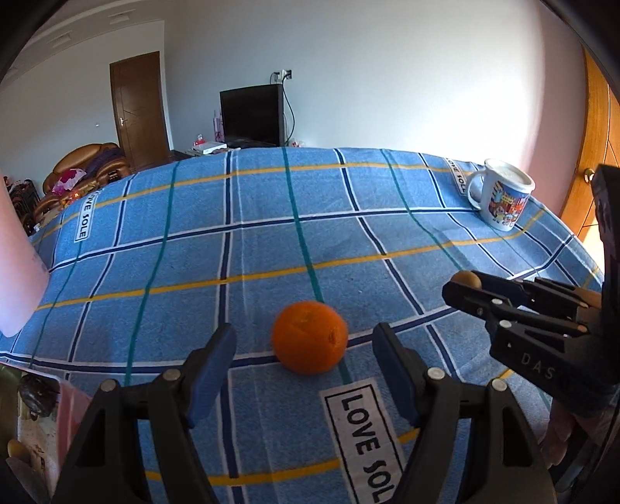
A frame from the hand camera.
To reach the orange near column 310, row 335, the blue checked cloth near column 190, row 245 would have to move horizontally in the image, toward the right.
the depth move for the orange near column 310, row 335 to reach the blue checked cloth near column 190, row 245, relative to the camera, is farther
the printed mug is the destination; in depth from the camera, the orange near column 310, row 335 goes farther
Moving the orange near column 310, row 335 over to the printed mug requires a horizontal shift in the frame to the right.
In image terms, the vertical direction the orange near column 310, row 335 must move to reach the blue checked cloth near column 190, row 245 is up.
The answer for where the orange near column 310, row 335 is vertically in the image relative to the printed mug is down.
